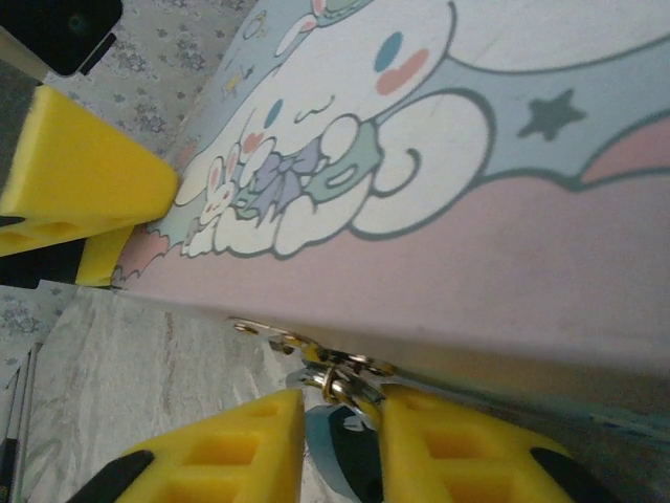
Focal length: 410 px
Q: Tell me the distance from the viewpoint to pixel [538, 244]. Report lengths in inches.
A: approx. 1.2 inches
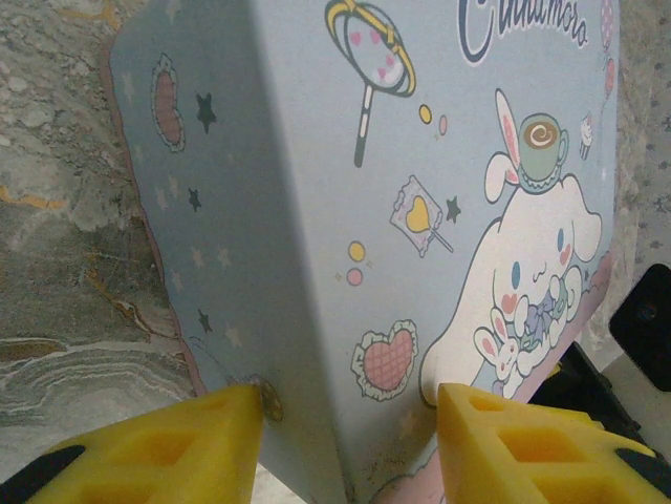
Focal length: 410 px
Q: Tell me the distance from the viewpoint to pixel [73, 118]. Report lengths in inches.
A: approx. 3.9 inches
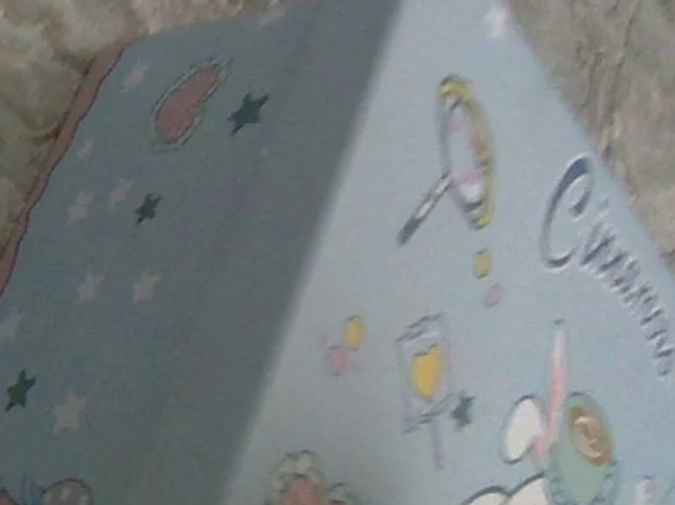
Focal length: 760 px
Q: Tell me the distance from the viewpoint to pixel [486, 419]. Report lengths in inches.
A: approx. 4.6 inches
